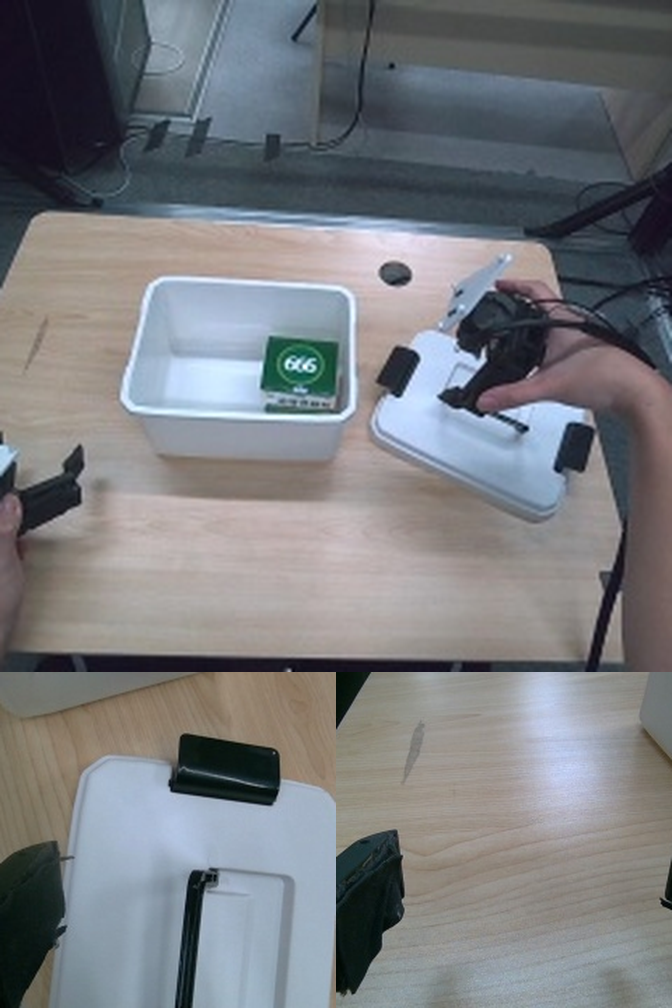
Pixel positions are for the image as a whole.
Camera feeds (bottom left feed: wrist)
**How far does the camera sit from the black handle at column 190, row 950? Use millimetres.**
176 millimeters

**How far does the camera sit from the spot at pixel column 169, row 773? Use millimetres.**
217 millimeters

**How far does the camera sit from the black clip at column 225, row 769? Use millimetres.**
212 millimeters

**How far does the camera sit from the spot at pixel column 209, row 970? Use millimetres.**
216 millimeters

**How far does the camera sit from the spot at pixel column 253, row 740? Use millimetres.**
256 millimeters

**How far does the camera sit from the spot at pixel column 208, row 928? Use millimetres.**
217 millimeters

**What is the depth value of the spot at pixel column 323, row 835? Use millimetres.**
231 millimeters

**what depth is the spot at pixel column 275, row 1003 at
Use millimetres.**
223 millimeters

